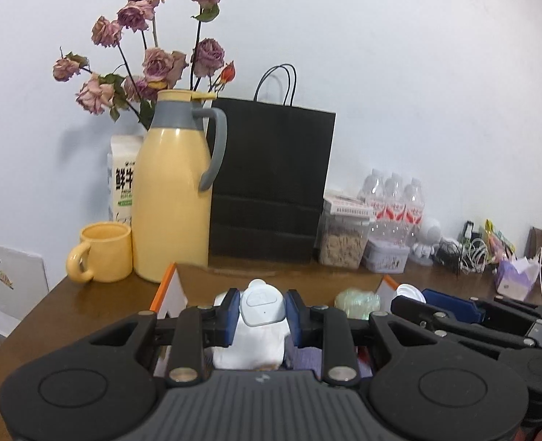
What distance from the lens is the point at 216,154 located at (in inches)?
14.62

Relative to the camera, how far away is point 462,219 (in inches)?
28.54

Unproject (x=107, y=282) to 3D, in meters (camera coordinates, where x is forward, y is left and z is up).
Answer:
(0.379, 0.269, -0.101)

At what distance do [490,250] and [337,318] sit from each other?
91.7 cm

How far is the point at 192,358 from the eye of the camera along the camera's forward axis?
6.5 cm

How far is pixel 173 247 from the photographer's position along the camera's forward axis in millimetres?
405

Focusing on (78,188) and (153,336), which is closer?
(153,336)

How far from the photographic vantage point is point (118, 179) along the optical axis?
0.438m

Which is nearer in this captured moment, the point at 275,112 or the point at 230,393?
the point at 230,393

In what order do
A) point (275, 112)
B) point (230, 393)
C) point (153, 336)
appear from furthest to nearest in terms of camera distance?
1. point (275, 112)
2. point (153, 336)
3. point (230, 393)

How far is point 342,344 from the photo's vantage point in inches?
2.91

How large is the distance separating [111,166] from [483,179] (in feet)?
3.391

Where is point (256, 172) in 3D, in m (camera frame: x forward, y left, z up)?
(0.534, 0.029, 0.096)

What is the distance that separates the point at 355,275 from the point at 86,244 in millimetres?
416

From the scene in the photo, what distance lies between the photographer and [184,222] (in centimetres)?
40.3

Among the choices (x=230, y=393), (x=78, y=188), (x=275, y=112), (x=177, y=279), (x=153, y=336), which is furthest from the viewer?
(x=78, y=188)

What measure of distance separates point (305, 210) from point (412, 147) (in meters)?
0.374

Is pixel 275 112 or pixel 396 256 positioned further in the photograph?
pixel 396 256

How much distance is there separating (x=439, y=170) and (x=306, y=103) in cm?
43.0

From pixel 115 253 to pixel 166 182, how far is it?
0.144 meters

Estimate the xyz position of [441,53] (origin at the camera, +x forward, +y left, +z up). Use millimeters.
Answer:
(569, -504, 496)

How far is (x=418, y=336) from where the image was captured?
7.7 centimetres

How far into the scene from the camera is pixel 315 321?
0.340 feet
